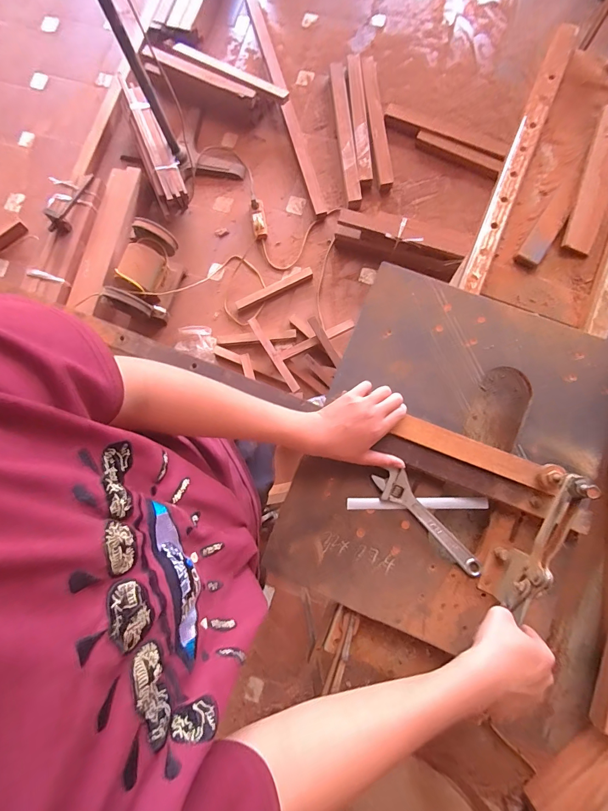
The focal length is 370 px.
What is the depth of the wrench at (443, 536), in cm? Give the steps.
Edges: (387, 470), (473, 577)
Real size across the view ≈ 19.4 cm
Size in the image = √((473 - 387)² + (577 - 470)²) = 137 px
Depth = focal length · real size / size in the image = 370 · 19.4 / 137 = 52.4 cm
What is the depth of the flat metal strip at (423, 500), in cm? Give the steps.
Edges: (345, 503), (488, 503)
Real size across the view ≈ 20.6 cm
Size in the image = 488 - 345 = 143 px
Depth = focal length · real size / size in the image = 370 · 20.6 / 143 = 53.3 cm
